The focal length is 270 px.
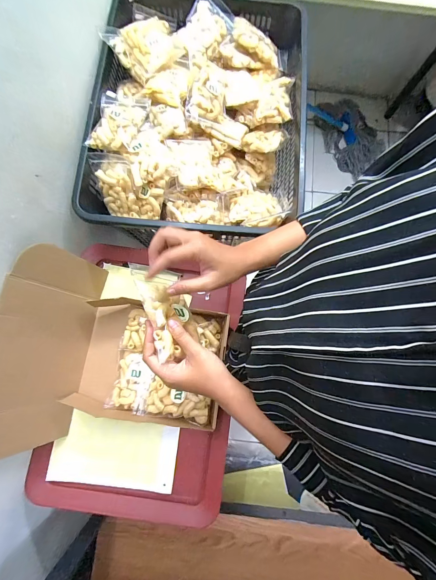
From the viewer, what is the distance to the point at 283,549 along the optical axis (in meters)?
0.641

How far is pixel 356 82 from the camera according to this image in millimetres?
1309

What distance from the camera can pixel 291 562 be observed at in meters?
0.637

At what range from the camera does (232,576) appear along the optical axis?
24.50 inches

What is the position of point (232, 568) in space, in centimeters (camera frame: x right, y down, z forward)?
(3.4, 66.7, 62.7)

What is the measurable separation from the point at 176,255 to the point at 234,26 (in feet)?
2.071

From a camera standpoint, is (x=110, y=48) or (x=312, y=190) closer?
(x=110, y=48)

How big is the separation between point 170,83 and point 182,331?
53.0cm

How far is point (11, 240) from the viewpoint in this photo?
388mm

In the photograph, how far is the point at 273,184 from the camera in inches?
26.07

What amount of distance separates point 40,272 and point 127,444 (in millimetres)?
373

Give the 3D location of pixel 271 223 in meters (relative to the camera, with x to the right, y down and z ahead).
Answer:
(0.107, -0.132, 0.530)

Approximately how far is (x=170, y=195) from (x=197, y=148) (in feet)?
0.384

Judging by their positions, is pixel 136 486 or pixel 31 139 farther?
pixel 136 486

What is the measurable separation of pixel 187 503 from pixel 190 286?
1.490 feet

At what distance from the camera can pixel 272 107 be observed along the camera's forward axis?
0.579 metres

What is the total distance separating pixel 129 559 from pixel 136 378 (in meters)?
0.487

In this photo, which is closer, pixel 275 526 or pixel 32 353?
pixel 32 353

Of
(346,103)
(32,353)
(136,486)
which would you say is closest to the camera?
(32,353)

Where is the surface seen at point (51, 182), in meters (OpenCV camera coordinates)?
(-0.286, -0.185, 0.456)

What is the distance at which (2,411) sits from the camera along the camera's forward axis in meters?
0.406

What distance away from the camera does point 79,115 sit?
0.500 metres

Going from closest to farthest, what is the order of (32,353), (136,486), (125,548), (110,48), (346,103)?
(32,353)
(136,486)
(110,48)
(125,548)
(346,103)
